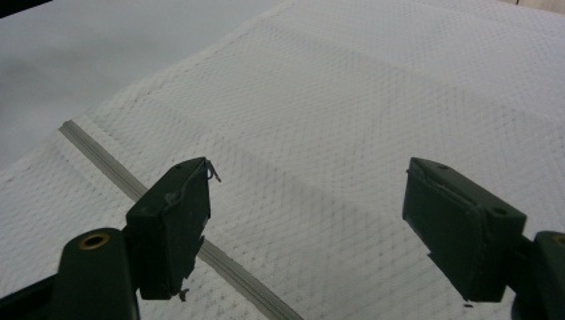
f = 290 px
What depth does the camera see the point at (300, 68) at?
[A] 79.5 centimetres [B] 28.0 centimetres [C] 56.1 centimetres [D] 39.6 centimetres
B
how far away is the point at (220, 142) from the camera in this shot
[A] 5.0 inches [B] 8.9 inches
B
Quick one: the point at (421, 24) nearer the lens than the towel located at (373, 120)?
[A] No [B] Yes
A
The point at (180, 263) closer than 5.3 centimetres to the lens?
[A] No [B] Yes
A
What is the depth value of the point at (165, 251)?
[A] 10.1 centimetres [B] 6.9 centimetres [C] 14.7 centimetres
B
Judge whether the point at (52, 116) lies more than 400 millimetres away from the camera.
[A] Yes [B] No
B
